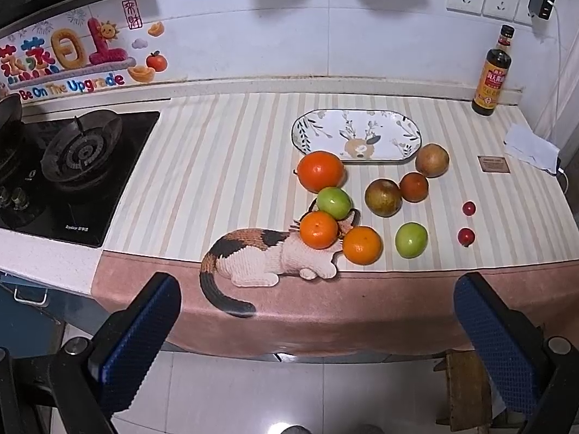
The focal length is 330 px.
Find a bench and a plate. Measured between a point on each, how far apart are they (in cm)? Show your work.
Bench: at (215, 177), depth: about 65.6 cm
Plate: at (356, 135), depth: about 71.7 cm
Difference in the image plane: about 30.5 cm
Depth difference = 71.7 - 65.6 = 6.1 cm
Total distance = sqrt(difference in the image plane^2 + depth difference^2) = sqrt(30.5^2 + 6.1^2) = 31.1 cm
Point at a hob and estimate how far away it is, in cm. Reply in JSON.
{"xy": [63, 177], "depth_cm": 62.3}
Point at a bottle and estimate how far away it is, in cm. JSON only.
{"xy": [493, 74], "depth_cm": 68.4}
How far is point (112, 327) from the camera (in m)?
0.074
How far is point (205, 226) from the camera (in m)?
0.583
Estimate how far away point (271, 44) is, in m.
0.731
